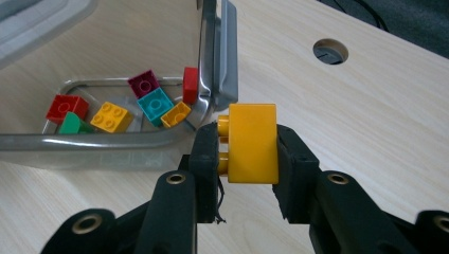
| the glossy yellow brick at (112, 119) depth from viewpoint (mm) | 263 |
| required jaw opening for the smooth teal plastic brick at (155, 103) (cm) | 3.3 |
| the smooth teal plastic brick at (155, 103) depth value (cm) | 27.1 |
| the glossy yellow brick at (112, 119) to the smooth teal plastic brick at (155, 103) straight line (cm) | 5.1 |
